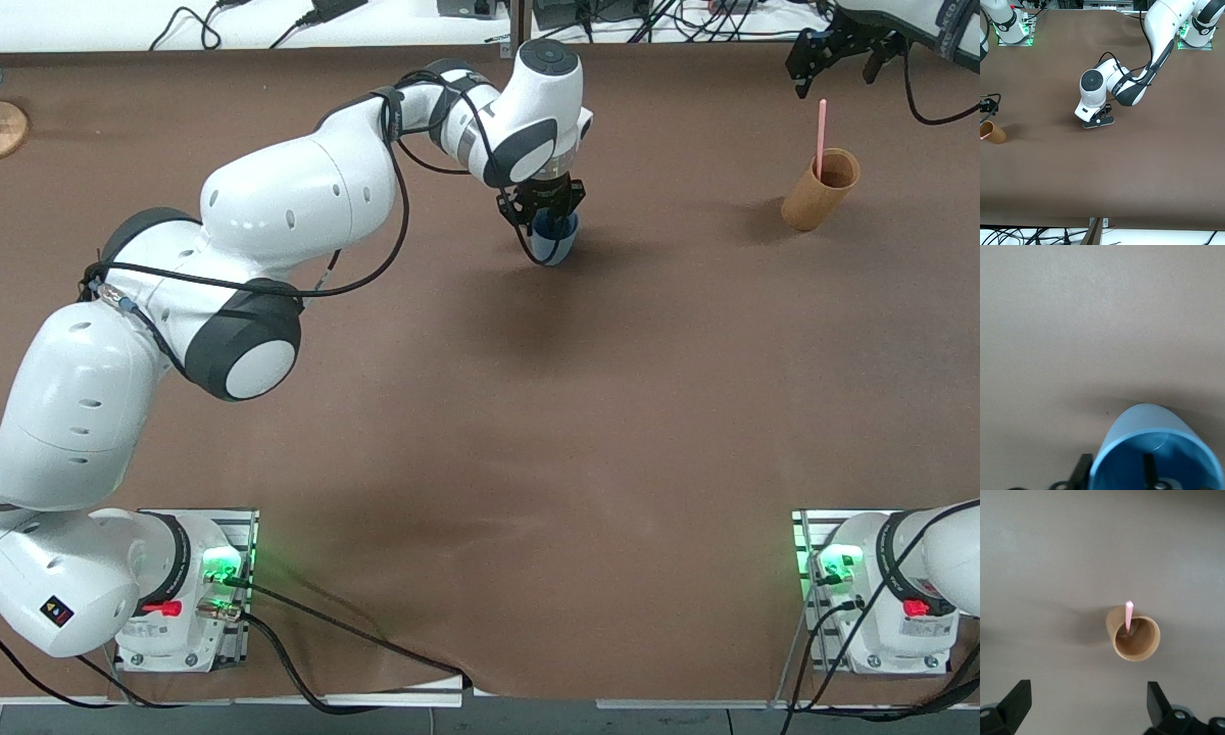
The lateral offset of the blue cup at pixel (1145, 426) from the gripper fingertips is 1.8cm right.
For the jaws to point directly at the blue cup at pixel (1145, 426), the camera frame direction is up.
